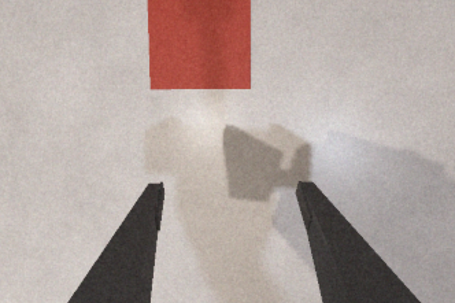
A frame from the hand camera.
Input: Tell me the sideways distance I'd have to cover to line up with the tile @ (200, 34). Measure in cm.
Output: left by 1.5 cm
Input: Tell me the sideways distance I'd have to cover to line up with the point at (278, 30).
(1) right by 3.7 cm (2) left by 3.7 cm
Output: 1
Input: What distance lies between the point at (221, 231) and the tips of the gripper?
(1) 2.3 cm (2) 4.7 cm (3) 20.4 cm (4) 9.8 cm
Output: 4
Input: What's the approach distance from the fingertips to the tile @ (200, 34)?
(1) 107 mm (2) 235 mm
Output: 1
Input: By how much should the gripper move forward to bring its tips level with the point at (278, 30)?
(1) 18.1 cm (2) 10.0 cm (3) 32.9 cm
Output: 2
